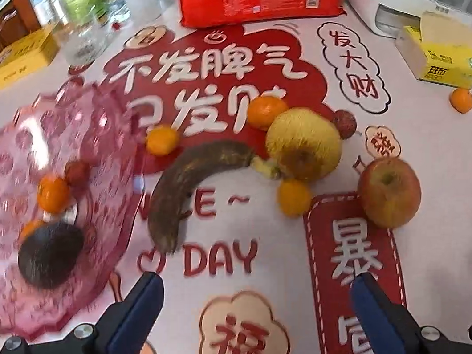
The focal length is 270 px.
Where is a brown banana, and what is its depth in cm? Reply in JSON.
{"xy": [200, 161], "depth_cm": 25.6}
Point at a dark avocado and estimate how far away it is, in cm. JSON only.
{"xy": [49, 252], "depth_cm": 19.1}
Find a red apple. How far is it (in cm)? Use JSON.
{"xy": [388, 189], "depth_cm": 22.3}
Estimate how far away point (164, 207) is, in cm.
24.1
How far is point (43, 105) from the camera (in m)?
0.249
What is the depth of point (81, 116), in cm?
26.0
